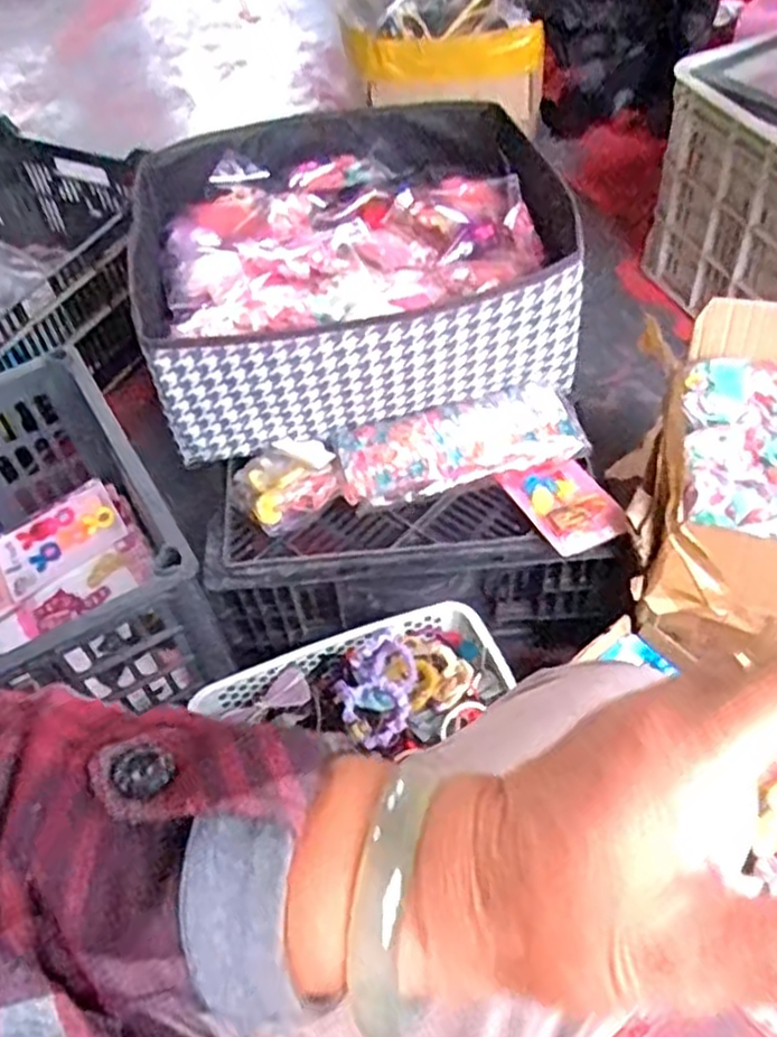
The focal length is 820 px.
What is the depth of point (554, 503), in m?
0.753
